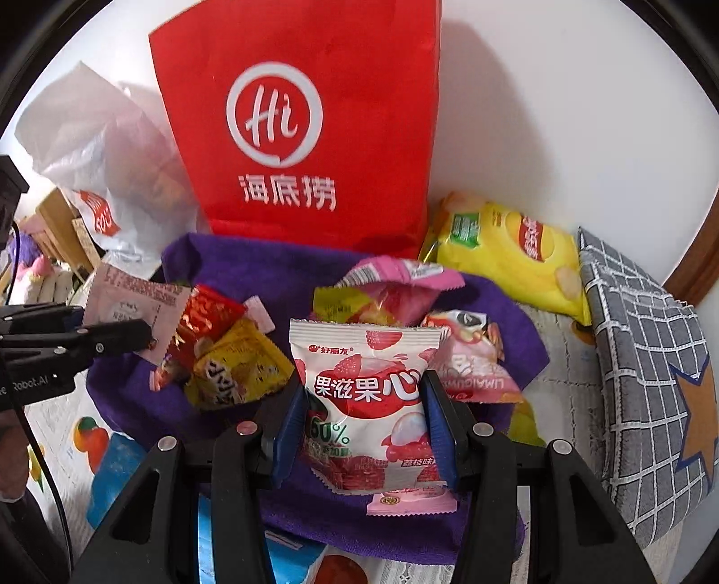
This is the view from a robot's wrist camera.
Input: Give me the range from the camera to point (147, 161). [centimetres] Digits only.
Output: 20.3
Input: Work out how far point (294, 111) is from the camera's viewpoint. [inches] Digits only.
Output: 5.8
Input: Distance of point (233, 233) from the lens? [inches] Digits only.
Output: 10.2
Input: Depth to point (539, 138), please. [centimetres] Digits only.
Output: 21.2
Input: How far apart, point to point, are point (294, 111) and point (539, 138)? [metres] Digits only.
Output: 0.247
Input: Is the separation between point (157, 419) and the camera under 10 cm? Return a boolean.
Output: False
